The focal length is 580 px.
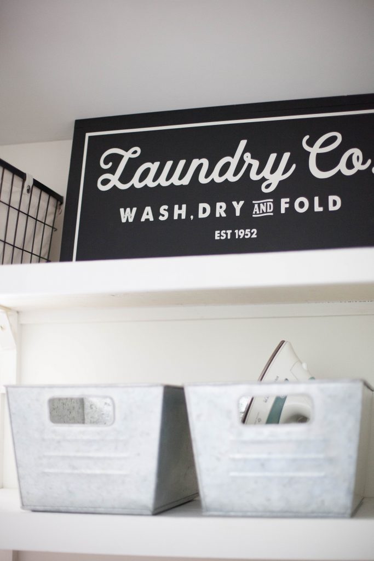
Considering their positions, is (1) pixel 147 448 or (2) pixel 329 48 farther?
(2) pixel 329 48

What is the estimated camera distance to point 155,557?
1.16 meters

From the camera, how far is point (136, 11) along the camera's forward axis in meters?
1.01

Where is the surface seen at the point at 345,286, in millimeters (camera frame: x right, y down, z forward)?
(245, 10, 898)

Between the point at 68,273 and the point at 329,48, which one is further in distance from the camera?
the point at 329,48

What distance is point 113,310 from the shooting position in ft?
4.06

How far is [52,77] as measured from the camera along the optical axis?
3.85 ft

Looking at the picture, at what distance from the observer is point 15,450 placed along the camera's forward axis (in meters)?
0.86

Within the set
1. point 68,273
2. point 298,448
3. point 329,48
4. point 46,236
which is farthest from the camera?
point 46,236

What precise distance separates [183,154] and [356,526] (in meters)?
0.76

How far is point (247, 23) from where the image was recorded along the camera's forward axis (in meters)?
1.03

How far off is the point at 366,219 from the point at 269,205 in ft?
0.60

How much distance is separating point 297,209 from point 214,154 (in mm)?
206

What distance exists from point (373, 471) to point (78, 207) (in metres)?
0.78

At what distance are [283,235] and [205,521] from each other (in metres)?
0.54

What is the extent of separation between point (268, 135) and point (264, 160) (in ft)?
0.19

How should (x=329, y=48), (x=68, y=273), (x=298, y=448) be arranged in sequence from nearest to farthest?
1. (x=298, y=448)
2. (x=68, y=273)
3. (x=329, y=48)

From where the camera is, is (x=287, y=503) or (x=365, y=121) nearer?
(x=287, y=503)

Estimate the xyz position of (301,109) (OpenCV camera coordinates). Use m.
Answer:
(0.23, -0.35, 1.18)

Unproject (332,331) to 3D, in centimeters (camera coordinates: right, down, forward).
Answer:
(29, 10, 114)

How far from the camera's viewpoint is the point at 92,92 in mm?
1211

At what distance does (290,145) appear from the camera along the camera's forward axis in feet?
3.78

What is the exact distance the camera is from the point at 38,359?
4.15 feet
